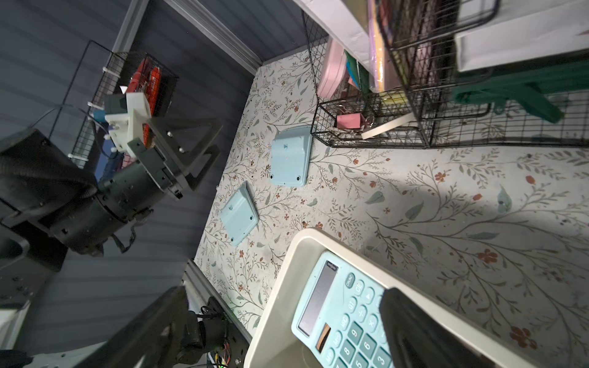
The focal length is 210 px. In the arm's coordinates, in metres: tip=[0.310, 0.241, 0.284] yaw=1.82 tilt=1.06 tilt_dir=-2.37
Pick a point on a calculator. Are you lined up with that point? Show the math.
Calculator: pixel (336, 321)
Going straight down, the gripper lands at: (419, 281)
Offset right in the picture: about -0.075 m
Offset up in the picture: about -0.040 m
Picture right, in the arm's axes = (cos(yaw), sin(yaw)) = (cos(1.82), sin(1.82)) = (-0.247, 0.969)
Picture up, in the arm's axes = (-sin(yaw), cos(yaw)) = (-0.969, -0.247)
Move = offset right * picture right + offset up * picture up = -0.075 * (-0.247, 0.969) + (-0.040) * (-0.969, -0.247) = (0.057, -0.063) m
Target = tip + move = (0.310, 0.241) + (0.057, -0.063) = (0.367, 0.178) m
Distance to move = sqrt(0.057^2 + (-0.063)^2) = 0.085 m
Lined up (within 0.02 m)? 0.085 >= 0.02, so no
